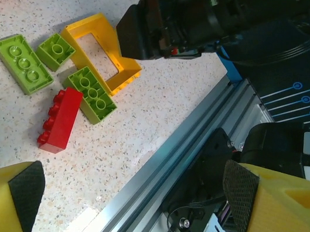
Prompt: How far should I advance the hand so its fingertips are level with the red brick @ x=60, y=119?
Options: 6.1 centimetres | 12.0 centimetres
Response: 12.0 centimetres

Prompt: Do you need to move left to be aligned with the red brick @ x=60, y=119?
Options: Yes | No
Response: Yes

